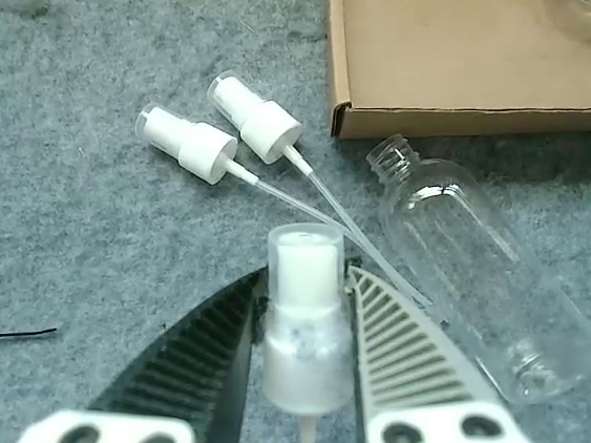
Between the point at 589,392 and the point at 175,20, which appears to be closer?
the point at 589,392

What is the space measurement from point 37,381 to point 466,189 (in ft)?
0.688

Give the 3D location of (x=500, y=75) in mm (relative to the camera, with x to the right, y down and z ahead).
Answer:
(93, -67, 215)

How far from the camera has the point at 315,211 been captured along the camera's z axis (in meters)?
0.213

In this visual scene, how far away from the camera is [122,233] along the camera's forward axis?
0.715 feet

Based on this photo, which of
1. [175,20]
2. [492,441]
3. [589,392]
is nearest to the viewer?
[492,441]

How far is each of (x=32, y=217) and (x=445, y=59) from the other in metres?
0.204

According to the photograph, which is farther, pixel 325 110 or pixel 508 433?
pixel 325 110

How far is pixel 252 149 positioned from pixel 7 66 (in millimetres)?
130

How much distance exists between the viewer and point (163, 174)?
0.220 m

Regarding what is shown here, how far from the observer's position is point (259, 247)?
214 mm

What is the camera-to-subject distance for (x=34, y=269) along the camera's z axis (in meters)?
0.218

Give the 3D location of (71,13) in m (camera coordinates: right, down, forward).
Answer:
(-0.109, -0.101, 0.230)

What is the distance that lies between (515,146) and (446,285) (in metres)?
0.070

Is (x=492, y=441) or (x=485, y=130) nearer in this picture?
(x=492, y=441)

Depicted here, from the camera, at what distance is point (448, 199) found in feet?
0.697

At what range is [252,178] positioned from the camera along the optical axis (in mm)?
206

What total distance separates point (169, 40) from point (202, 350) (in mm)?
173

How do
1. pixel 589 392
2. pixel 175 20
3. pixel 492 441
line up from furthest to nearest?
pixel 175 20, pixel 589 392, pixel 492 441

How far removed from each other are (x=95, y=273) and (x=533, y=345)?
0.196m

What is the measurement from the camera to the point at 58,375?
21.3cm

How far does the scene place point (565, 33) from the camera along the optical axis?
21.6 centimetres

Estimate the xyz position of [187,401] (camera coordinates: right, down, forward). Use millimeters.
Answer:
(-20, 33, 87)
